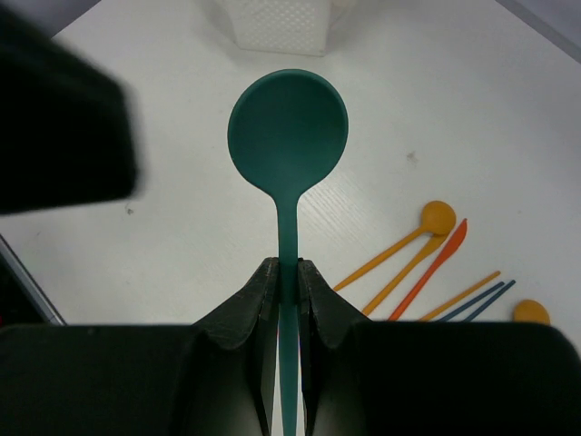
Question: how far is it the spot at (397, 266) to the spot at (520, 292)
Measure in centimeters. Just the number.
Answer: 14.0

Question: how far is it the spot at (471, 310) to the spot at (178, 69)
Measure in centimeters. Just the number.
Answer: 47.7

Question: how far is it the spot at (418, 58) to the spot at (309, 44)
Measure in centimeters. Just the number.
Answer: 14.9

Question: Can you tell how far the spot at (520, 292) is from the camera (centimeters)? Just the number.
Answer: 40.0

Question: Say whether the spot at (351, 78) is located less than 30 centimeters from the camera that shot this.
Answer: No.

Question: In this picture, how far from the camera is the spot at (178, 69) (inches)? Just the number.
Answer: 19.1

